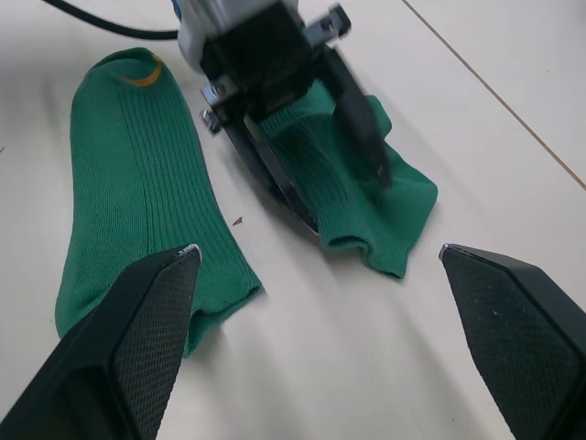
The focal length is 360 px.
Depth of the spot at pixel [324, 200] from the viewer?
0.202 m.

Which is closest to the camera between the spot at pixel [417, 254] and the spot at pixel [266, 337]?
The spot at pixel [266, 337].

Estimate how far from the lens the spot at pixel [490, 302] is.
0.079 m.

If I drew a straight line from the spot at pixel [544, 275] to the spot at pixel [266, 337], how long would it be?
0.130 m.

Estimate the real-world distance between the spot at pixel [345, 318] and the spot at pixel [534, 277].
0.122 m.

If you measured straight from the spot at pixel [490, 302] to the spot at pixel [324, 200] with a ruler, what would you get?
0.129 m.

